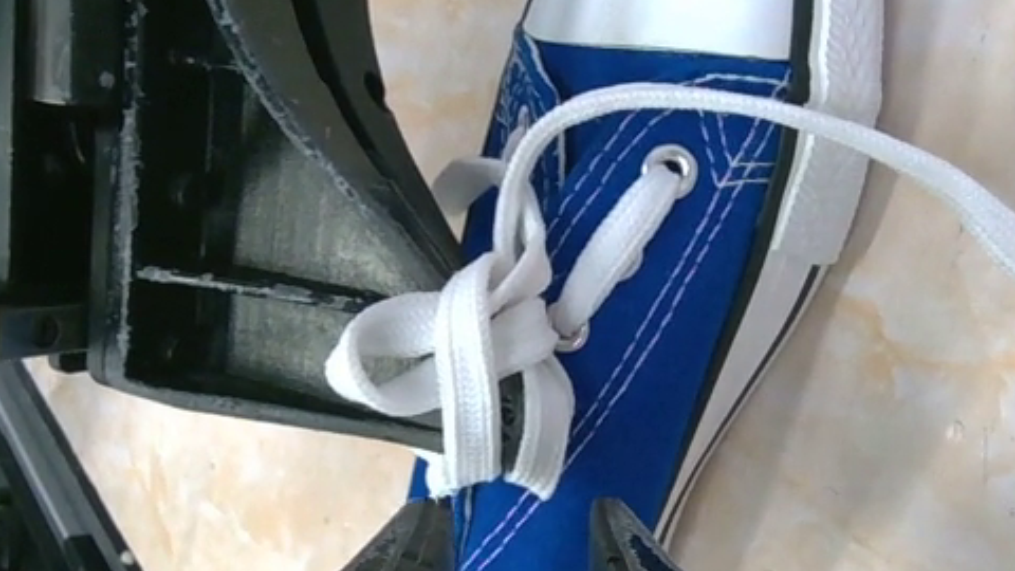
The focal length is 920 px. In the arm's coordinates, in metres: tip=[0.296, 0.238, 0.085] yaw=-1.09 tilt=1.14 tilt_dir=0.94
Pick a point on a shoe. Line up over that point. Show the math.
Shoe: at (686, 136)
Spot straight below the gripper: (745, 505)
Gap right in the image: about 0.016 m (as if seen from straight overhead; perspective puts the point's pixel left of the landing spot)
Gap up in the image: about 0.067 m
Image right, in the arm's axes = (cos(yaw), sin(yaw)) = (cos(-1.09), sin(-1.09)) = (0.462, -0.887)
Image up, in the arm's axes = (-sin(yaw), cos(yaw)) = (0.887, 0.462)
Move = gap right * image right + gap up * image up = 0.016 * (0.462, -0.887) + 0.067 * (0.887, 0.462) = (0.067, 0.017) m
New position = tip + move = (0.296, 0.238) + (0.067, 0.017) = (0.363, 0.255) m
Length of the move = sqrt(0.067^2 + 0.017^2) = 0.069 m
Lined up to begin with (within 0.02 m)? 0.069 >= 0.02, so no
